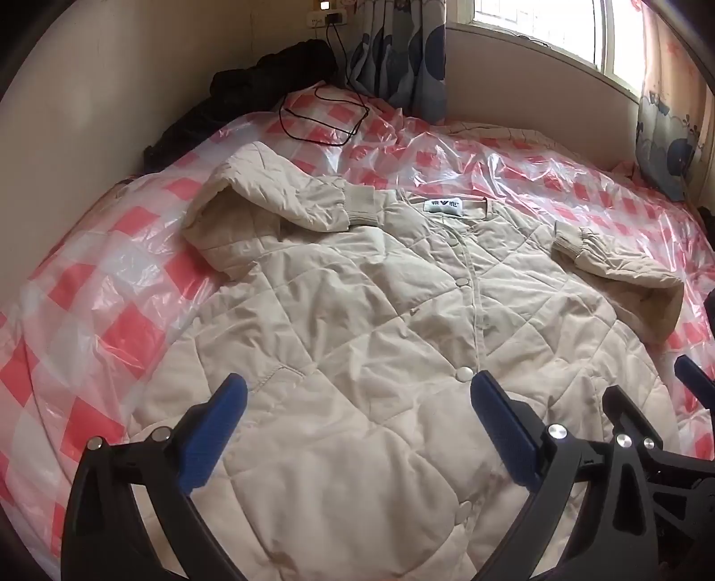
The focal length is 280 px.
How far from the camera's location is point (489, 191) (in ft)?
1.591

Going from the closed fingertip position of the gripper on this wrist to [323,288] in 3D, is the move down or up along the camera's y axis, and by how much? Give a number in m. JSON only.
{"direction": "up", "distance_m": 0.044}

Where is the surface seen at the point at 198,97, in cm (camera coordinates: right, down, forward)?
(-47.3, -60.0, 55.6)

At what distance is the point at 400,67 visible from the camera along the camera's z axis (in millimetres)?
613

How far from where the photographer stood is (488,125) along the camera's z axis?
691 mm

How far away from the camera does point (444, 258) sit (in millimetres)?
337

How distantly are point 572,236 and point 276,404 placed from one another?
0.467 metres

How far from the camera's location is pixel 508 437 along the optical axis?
0.075 m

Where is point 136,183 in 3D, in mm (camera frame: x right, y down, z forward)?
(-347, -181, 304)

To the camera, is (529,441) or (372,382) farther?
(372,382)

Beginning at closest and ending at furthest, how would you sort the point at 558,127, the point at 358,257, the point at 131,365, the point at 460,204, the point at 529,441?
1. the point at 529,441
2. the point at 131,365
3. the point at 358,257
4. the point at 460,204
5. the point at 558,127

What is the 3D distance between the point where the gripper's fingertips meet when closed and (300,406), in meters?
0.081

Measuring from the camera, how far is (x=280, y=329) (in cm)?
24.1

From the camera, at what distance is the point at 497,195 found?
18.77 inches

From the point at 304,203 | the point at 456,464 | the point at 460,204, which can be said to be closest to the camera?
the point at 456,464

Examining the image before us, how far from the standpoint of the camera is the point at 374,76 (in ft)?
2.129

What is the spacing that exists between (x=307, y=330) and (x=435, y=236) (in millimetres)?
229

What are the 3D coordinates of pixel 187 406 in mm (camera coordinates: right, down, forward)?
(-133, 84, 174)

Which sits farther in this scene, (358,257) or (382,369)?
(358,257)

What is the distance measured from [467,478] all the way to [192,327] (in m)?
0.262

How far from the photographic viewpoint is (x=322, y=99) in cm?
55.6

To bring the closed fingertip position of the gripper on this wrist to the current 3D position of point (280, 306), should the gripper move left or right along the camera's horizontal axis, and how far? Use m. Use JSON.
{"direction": "left", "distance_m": 0.073}

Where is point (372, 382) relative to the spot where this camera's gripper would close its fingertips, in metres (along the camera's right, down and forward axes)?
(0.011, 0.025, 0.060)

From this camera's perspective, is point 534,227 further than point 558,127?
No

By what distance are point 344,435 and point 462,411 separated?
72mm

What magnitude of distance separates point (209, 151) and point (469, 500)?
61.8cm

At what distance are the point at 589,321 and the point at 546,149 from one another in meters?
0.656
